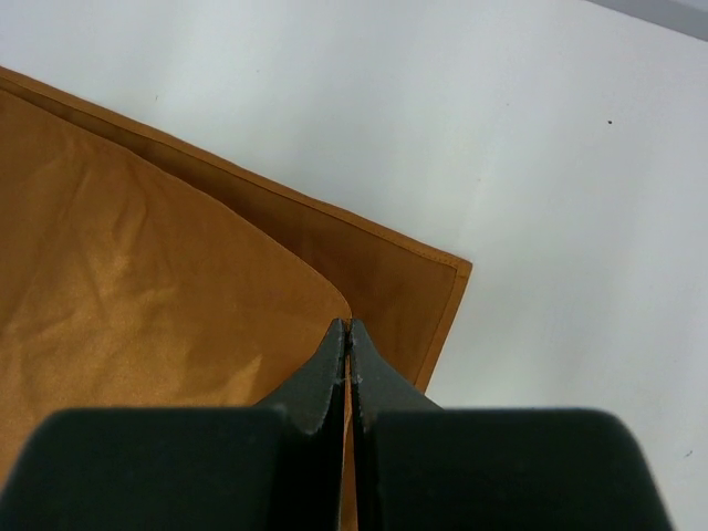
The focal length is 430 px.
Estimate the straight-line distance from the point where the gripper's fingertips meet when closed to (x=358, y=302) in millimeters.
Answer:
129

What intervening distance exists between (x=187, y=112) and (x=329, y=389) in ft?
0.864

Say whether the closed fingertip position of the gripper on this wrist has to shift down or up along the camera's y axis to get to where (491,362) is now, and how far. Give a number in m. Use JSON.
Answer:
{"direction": "down", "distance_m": 0.041}

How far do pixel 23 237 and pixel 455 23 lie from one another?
0.325 m

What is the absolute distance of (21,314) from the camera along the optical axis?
0.276 meters

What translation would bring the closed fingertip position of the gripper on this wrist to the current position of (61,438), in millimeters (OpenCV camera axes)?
(-20, -8, -117)

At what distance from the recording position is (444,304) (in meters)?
0.279

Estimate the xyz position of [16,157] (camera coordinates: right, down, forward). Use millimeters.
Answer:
(-221, -72, 282)

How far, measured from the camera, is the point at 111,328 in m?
0.275

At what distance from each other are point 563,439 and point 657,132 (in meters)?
0.347

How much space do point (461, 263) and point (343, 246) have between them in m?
0.078

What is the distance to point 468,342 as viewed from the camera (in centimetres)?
27.9

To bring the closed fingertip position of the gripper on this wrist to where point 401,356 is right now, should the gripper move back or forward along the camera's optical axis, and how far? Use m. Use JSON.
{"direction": "forward", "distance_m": 0.126}

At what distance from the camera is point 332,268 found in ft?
0.919

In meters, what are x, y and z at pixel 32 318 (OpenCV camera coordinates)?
(-0.206, 0.033, 0.276)

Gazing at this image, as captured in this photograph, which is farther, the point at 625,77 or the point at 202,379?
the point at 625,77

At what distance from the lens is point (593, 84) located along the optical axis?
0.981 ft

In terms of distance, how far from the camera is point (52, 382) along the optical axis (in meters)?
0.271

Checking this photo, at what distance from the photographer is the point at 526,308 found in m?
0.283

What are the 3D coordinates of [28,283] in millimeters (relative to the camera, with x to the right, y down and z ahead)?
(-211, 11, 278)

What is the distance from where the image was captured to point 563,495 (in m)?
0.030

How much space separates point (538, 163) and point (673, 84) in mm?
115

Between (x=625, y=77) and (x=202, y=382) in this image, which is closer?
(x=202, y=382)

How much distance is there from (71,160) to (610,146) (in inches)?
14.32
